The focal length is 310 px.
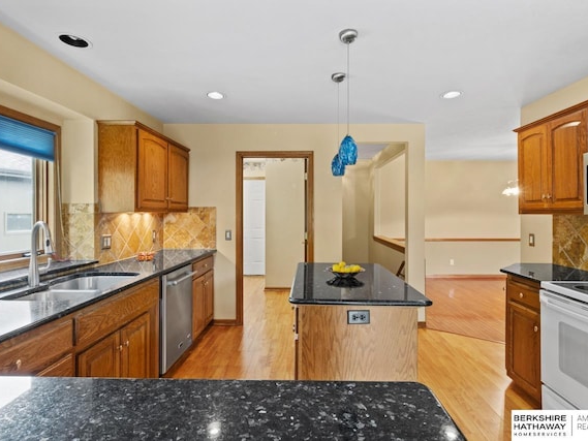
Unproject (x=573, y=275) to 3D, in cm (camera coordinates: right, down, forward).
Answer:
(207, 41, 228)

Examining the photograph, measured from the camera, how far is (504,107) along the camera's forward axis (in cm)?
318

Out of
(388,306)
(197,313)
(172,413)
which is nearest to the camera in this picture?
(172,413)

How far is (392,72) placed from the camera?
243 centimetres

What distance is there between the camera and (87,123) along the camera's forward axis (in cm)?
265

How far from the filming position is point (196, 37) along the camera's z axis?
1984mm

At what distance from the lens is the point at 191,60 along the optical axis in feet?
7.47

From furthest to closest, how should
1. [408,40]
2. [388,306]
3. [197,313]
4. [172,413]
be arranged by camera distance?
[197,313]
[408,40]
[388,306]
[172,413]

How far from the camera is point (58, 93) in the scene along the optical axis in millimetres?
2280

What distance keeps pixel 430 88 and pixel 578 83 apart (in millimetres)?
1160

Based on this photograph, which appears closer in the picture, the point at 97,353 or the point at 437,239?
the point at 97,353

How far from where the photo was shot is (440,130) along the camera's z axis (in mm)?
4042

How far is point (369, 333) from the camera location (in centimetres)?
172

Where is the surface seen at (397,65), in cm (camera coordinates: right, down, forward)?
(77, -115, 231)

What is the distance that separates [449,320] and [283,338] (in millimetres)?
2121

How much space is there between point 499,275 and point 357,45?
601 centimetres

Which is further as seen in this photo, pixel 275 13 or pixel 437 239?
pixel 437 239

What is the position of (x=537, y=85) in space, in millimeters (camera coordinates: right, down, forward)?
(2068, -1148, 2602)

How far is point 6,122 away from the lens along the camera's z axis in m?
2.13

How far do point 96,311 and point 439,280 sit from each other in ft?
19.6

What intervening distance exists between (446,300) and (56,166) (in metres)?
5.12

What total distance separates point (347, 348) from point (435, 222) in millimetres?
5355

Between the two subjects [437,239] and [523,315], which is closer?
[523,315]
